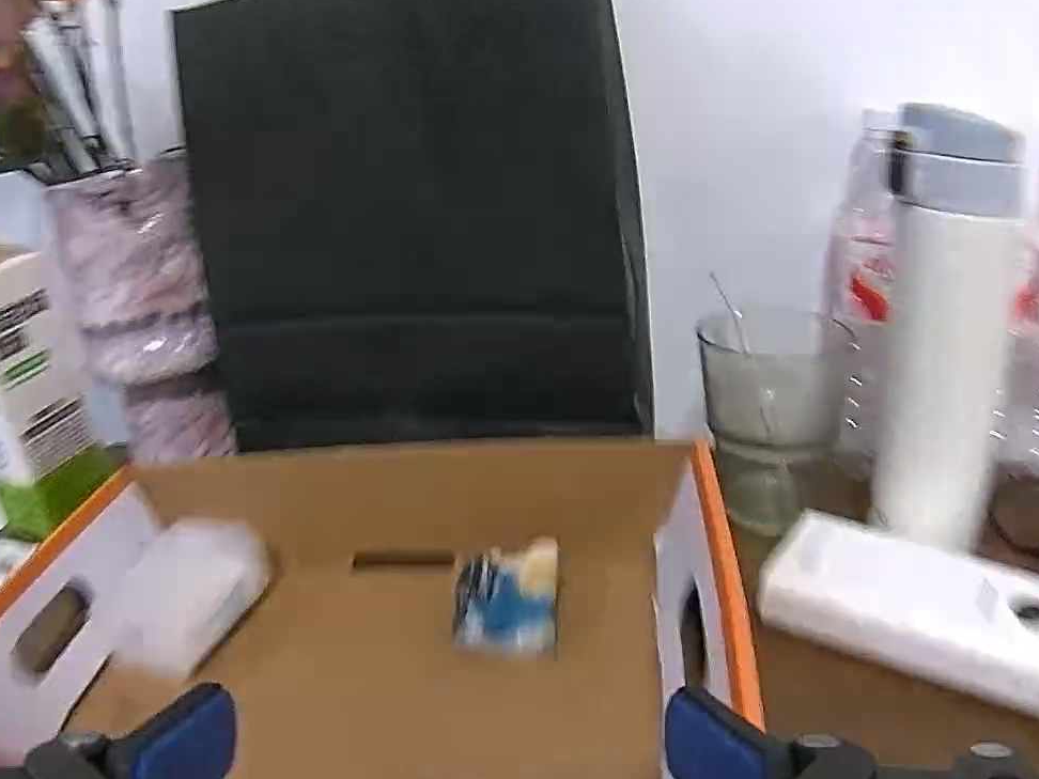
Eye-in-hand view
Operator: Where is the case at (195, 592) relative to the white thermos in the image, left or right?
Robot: Left
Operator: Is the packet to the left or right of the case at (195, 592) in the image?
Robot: Right
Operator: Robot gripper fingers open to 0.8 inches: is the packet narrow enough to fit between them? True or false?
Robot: False
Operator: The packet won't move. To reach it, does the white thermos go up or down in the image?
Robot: Down
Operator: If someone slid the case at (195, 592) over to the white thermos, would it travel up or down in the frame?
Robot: Up
